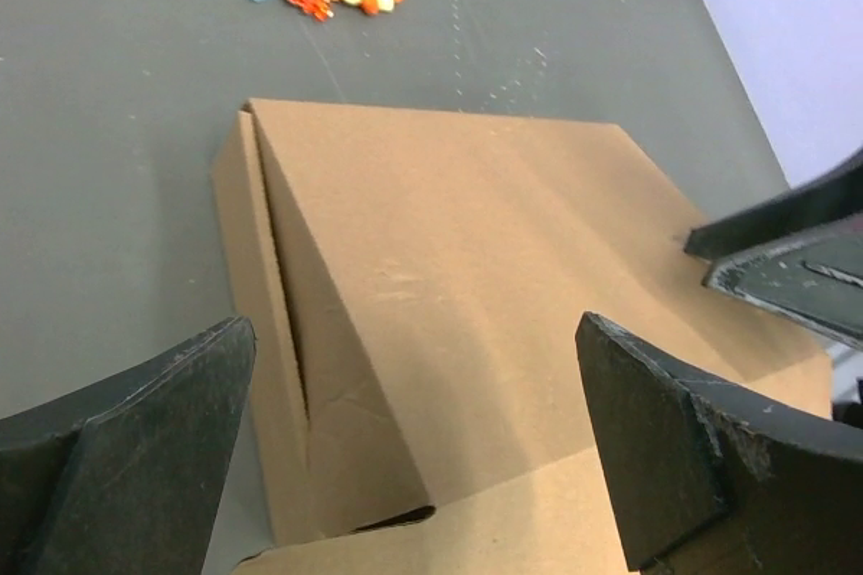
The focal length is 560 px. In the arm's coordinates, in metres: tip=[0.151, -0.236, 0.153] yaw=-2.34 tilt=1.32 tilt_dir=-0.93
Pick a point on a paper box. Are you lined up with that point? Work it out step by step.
Paper box: pixel (419, 255)
Spot straight below the gripper: (347, 359)
Gap right in the picture ≈ 0.028 m
Gap up in the picture ≈ 0.044 m
Picture right, in the arm's axes = (cos(yaw), sin(yaw)) = (cos(-2.34), sin(-2.34)) = (-0.696, -0.718)
Picture up, in the arm's axes = (-sin(yaw), cos(yaw)) = (0.718, -0.696)
Move = gap right × picture right + gap up × picture up = 0.028 × (-0.696, -0.718) + 0.044 × (0.718, -0.696) = (0.012, -0.051) m
Goal = tip + move = (0.151, -0.236) + (0.012, -0.051) = (0.163, -0.287) m
Length of the move = √(0.012² + (-0.051)²) = 0.052 m
Lined up (within 0.02 m)? 0.052 ≥ 0.02, so no
